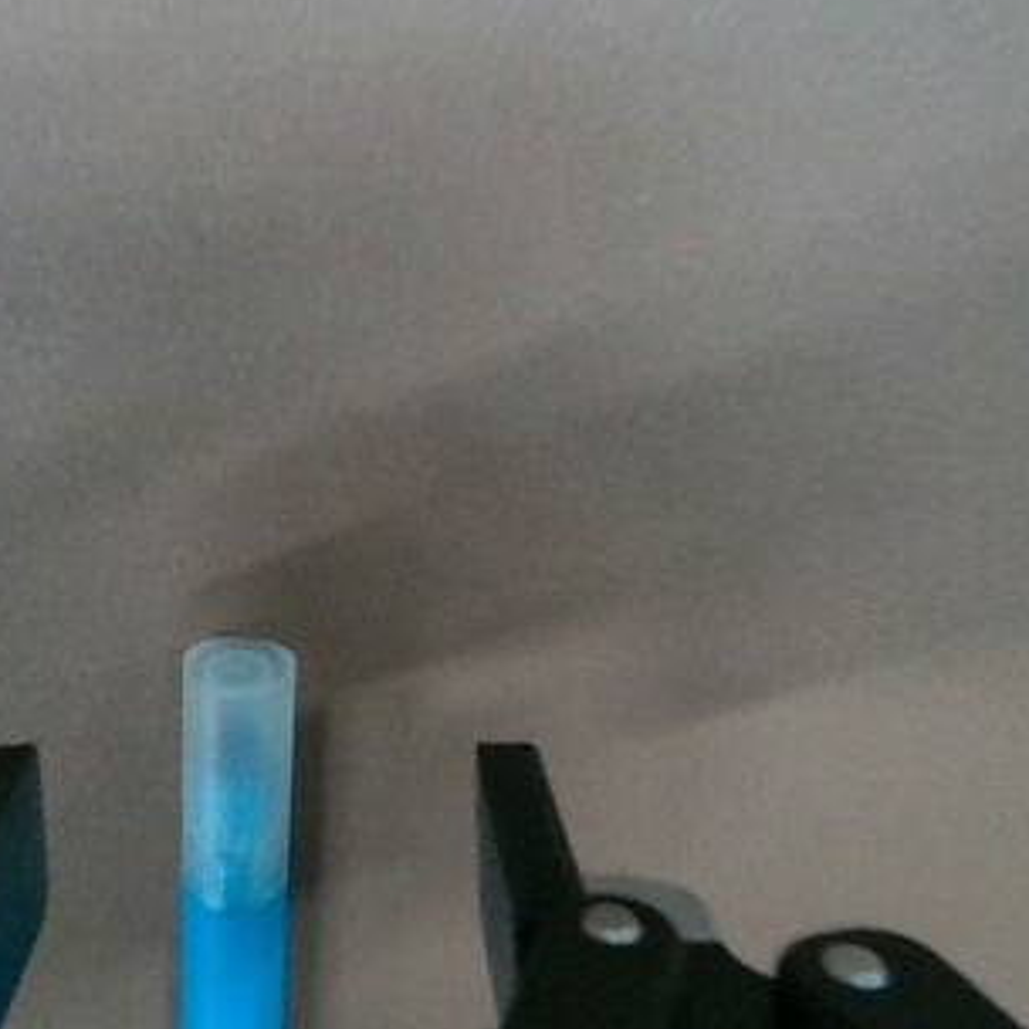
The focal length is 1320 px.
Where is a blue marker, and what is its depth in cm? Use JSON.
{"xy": [242, 682], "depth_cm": 17.3}
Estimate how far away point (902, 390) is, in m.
0.17
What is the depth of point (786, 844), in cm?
18.4
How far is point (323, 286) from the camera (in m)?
0.17
